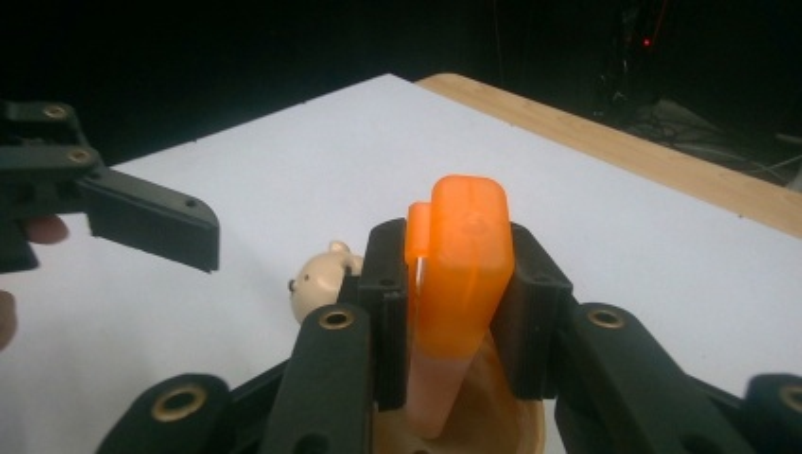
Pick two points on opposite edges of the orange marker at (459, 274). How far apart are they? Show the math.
Actual span ~ 5.1 cm
Edges: (458, 176), (461, 384)
Apparent span = sqrt((461 - 458)**2 + (384 - 176)**2) = 208 px
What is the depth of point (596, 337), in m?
0.065
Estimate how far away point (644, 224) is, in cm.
28.4
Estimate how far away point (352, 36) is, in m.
1.164
